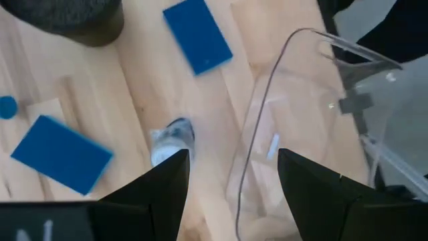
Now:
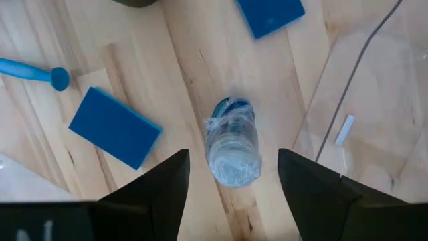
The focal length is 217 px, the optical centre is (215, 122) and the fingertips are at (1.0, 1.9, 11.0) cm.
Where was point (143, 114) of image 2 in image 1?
[94, 139]
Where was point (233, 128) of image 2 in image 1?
[173, 134]
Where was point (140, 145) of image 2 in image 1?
[90, 170]
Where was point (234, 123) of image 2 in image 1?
[174, 131]
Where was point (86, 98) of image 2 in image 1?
[34, 126]
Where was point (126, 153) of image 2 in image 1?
[74, 179]
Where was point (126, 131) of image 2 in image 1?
[76, 156]
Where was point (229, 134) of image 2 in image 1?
[168, 138]
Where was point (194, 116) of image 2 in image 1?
[144, 141]
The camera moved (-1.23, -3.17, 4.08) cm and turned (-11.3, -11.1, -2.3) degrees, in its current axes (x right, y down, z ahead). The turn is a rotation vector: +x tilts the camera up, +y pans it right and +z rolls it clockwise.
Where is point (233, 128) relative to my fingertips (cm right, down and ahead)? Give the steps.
In image 1: (173, 134)
Lens distortion: small
With the camera's turn undone = (173, 134) rotated by (11.3, 11.1, 2.3) degrees = (216, 90)
Parallax in y = 90 − 128 = -38 px
Pixels from centre = 90 − 122 = -32 px
Depth = (focal length × move down − pixels from centre × move ahead) ÷ parallax = (217 × (-3.17) − (-32) × 4.08) ÷ (-38) = (-687.89 − (-130.56)) ÷ (-38) = -557.33 ÷ (-38) = 14.7 cm
Right of the camera = (x − centre x) × depth ÷ focal length = (233 − 215) × 14.7 ÷ 217 = 1.2 cm
Down from the camera = (y − centre y) × depth ÷ focal length = (128 − 122) × 14.7 ÷ 217 = 0.4 cm
Offset = (right, down, depth) − fingertips = (1.2, 0.4, 14.7) − (1.0, 1.9, 11.0) = (0.2, -1.5, 3.7) cm
Would the fingertips close on that exact spot? no
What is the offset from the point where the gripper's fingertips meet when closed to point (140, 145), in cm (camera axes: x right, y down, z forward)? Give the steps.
In image 1: (90, 170)
Lens distortion: small
With the camera's turn undone = (90, 170) rotated by (11.3, 11.1, 2.3) degrees = (142, 120)
Parallax in y = 120 − 145 = -25 px
Pixels from centre = 120 − 122 = -2 px
Depth = (focal length × move down − pixels from centre × move ahead) ÷ parallax = (217 × (-3.17) − (-2) × 4.08) ÷ (-25) = (-687.89 − (-8.16)) ÷ (-25) = -679.73 ÷ (-25) = 27.2 cm
Right of the camera = (x − centre x) × depth ÷ focal length = (140 − 215) × 27.2 ÷ 217 = -9.4 cm
Down from the camera = (y − centre y) × depth ÷ focal length = (145 − 122) × 27.2 ÷ 217 = 2.9 cm
Offset = (right, down, depth) − fingertips = (-9.4, 2.9, 27.2) − (1.0, 1.9, 11.0) = (-10.4, 1.0, 16.2) cm
Would the fingertips close on that exact spot? no
